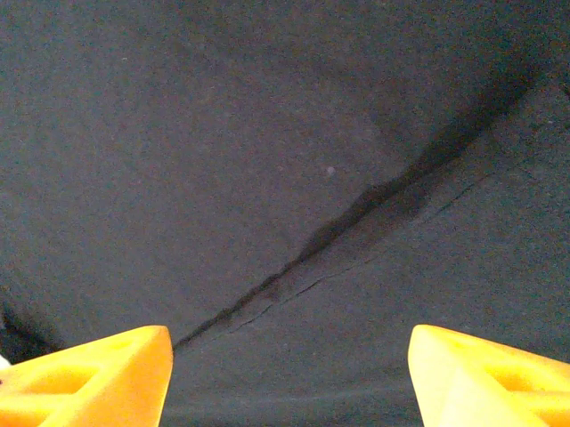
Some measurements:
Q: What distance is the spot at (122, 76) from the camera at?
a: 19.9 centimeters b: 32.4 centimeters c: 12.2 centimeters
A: a
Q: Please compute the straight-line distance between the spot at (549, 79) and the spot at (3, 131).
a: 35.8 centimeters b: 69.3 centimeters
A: a
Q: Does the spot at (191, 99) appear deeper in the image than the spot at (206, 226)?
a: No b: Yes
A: a
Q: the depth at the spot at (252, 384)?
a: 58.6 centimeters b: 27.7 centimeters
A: b
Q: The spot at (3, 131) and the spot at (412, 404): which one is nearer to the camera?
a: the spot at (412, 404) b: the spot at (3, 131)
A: a
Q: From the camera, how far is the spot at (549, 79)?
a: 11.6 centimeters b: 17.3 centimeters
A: a
